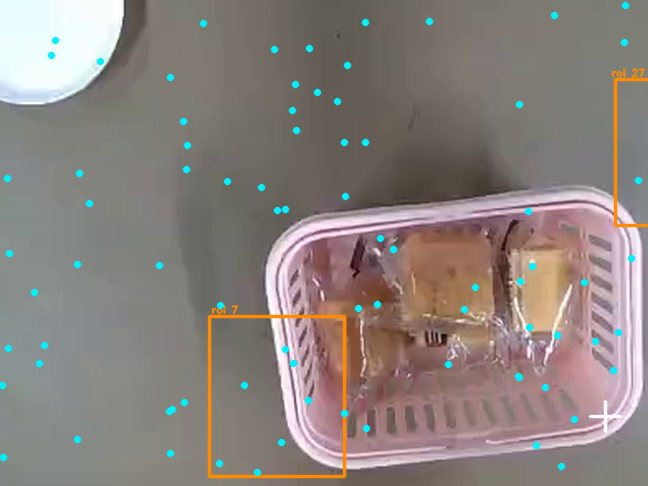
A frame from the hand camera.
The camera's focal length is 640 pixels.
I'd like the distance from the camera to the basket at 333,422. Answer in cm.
About 53.8 centimetres.

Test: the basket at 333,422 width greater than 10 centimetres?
Yes.

